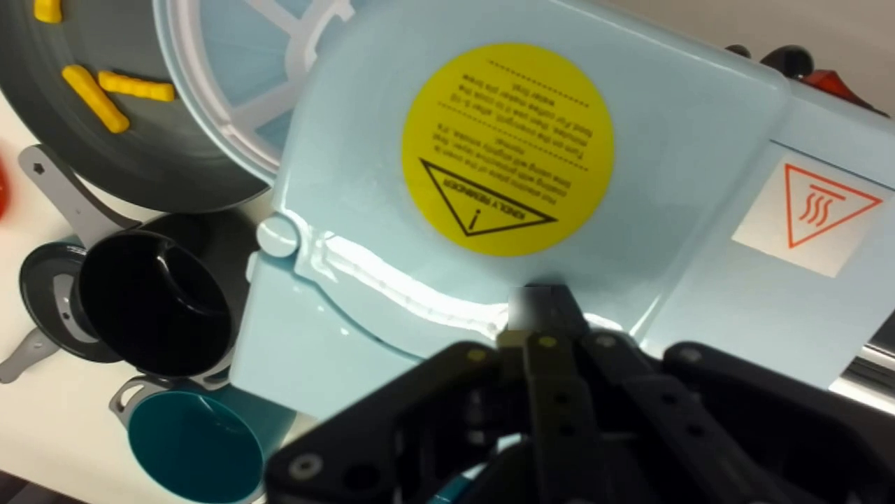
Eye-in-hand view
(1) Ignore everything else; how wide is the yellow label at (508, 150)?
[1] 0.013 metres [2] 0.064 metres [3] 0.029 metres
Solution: [2] 0.064 metres
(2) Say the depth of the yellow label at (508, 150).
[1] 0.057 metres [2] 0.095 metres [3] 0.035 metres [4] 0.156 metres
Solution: [4] 0.156 metres
